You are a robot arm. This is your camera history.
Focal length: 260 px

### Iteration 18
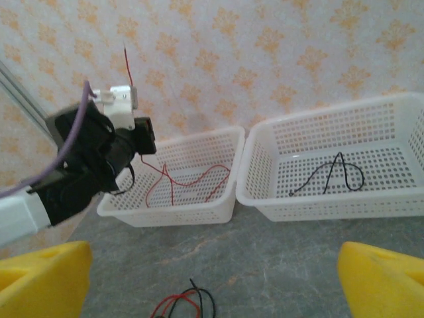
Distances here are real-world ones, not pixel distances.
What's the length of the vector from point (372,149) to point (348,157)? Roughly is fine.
2 inches
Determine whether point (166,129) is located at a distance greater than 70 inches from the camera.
no
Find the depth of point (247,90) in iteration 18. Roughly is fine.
24 inches

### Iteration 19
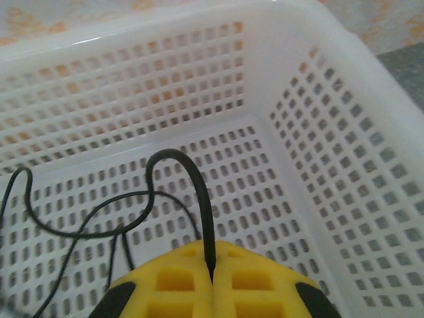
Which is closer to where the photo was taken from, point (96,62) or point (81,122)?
point (96,62)
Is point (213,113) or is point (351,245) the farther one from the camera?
point (213,113)
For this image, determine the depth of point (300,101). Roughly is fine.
8 inches
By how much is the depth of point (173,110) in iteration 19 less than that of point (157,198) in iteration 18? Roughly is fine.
20 inches
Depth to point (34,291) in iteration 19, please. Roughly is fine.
7 inches
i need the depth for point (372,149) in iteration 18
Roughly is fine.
22 inches
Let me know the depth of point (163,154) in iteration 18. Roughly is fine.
30 inches
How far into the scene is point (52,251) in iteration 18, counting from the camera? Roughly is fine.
3 inches
